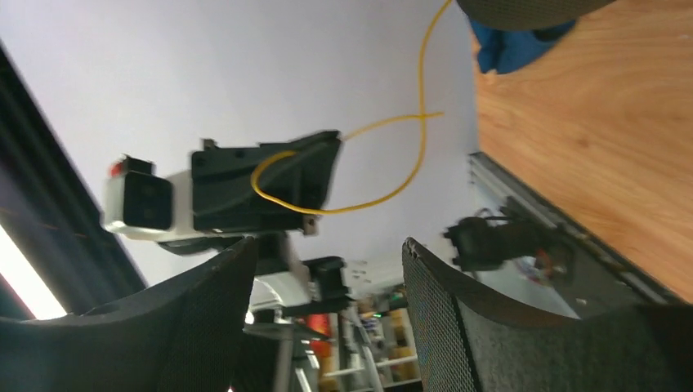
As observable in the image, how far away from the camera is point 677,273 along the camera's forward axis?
33.5 centimetres

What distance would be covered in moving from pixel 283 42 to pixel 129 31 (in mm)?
318

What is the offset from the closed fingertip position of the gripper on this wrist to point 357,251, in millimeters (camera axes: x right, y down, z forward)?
(45, 140, 816)

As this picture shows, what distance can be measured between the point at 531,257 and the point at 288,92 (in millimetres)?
591

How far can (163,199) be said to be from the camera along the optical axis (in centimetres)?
26.5

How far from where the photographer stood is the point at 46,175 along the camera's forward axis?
77.65 inches

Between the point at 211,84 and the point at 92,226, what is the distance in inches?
75.44

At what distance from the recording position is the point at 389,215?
922mm

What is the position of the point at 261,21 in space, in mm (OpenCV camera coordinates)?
(-170, -357, 724)

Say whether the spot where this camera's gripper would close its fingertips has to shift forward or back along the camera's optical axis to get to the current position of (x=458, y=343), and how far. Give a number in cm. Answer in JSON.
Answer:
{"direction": "back", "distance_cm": 7.8}

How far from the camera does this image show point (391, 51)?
755mm

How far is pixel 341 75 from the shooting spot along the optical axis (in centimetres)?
77.3

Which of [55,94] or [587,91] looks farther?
[55,94]

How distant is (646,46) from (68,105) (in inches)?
39.56

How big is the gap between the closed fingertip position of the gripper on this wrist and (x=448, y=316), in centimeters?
7.8

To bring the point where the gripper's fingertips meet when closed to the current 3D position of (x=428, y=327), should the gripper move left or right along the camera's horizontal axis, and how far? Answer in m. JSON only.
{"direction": "right", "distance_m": 0.029}

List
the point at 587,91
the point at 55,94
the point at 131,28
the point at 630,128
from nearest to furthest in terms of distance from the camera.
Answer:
the point at 630,128, the point at 587,91, the point at 131,28, the point at 55,94

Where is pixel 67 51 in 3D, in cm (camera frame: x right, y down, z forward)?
(-58.0, -30.1, 73.2)

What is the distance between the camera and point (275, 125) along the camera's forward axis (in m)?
0.812

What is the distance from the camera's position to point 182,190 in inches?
10.74

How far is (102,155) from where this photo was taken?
82.7cm

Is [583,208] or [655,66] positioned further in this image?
[583,208]

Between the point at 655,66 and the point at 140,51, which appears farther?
the point at 140,51

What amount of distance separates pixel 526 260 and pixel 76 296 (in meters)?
2.339

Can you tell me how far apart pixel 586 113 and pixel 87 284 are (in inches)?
100.10

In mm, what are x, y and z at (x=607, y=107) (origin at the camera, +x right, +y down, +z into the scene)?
(286, -93, 376)

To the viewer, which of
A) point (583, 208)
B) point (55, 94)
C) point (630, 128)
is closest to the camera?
point (630, 128)
